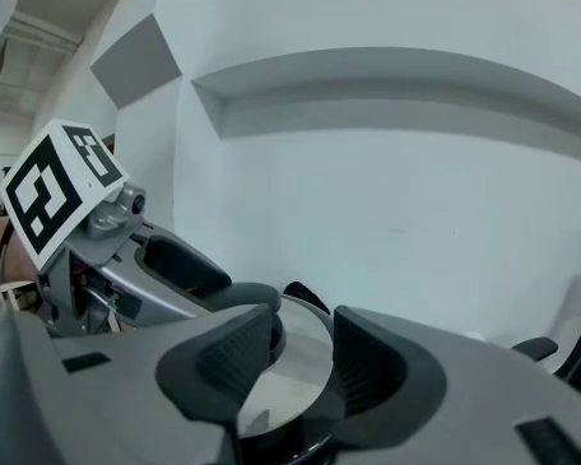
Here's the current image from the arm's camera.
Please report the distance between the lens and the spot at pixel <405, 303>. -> 0.520 meters
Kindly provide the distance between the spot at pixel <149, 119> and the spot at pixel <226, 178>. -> 0.319 meters
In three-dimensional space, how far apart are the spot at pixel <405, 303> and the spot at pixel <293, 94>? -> 0.737 meters
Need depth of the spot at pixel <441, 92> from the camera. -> 0.374 meters
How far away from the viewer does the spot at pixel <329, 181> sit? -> 0.530 meters
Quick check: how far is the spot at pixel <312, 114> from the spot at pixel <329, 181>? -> 0.213 meters
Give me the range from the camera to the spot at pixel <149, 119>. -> 0.471 meters
